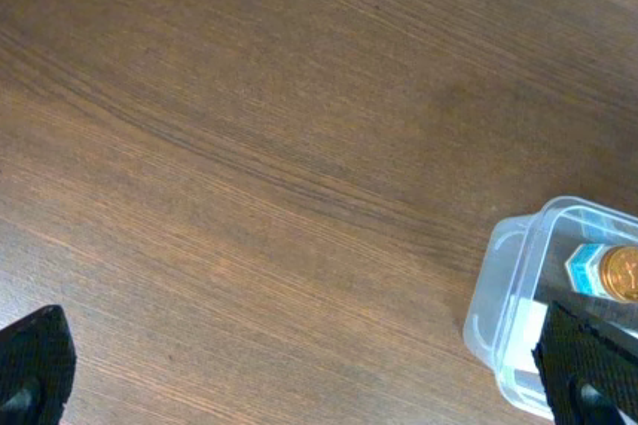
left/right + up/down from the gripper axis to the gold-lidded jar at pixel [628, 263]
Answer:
22.5 centimeters right / 14.5 centimeters down.
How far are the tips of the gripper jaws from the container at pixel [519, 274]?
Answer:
24.7 centimeters.
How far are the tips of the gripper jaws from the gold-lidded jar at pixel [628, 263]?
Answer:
33.6 centimeters.
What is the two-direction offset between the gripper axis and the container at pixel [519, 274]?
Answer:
13.1 centimeters right / 12.5 centimeters down.
